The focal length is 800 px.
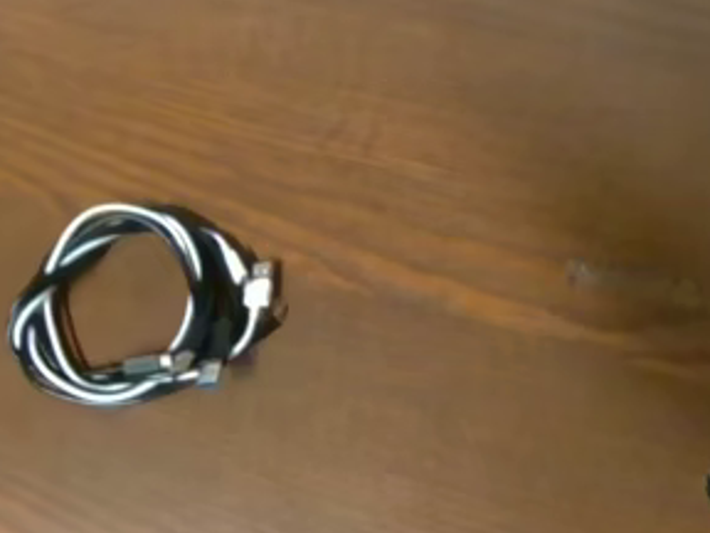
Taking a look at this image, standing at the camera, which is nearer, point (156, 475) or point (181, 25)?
point (156, 475)

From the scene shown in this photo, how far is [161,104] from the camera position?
507 millimetres

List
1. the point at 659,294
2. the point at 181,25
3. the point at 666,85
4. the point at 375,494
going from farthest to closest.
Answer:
the point at 181,25 > the point at 666,85 > the point at 659,294 > the point at 375,494

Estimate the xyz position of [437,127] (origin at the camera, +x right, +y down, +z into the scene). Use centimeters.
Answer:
(5.0, -8.6, 48.8)

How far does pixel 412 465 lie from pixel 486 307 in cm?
9.3

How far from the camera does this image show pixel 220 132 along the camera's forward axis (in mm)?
496

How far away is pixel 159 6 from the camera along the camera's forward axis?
21.09 inches

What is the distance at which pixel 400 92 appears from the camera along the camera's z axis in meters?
0.499

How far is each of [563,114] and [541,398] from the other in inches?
6.81

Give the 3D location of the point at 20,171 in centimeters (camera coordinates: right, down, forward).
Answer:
(-21.4, -6.1, 49.5)

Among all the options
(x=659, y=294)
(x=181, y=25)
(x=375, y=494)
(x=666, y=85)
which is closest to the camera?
(x=375, y=494)

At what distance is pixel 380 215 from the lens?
0.469m

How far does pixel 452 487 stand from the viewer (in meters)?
0.414

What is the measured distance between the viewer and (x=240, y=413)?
433mm

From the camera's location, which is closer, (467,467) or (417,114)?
(467,467)

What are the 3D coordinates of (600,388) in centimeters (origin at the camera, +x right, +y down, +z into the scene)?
(12.6, 6.2, 42.8)

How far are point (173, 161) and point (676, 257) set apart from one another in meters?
0.297

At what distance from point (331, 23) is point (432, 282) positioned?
0.192m

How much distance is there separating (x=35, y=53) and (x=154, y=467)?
29.5 centimetres

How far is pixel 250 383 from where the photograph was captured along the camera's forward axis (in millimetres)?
438

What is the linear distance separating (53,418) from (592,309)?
300mm

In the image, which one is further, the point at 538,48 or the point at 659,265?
the point at 538,48

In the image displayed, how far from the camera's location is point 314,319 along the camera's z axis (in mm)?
449
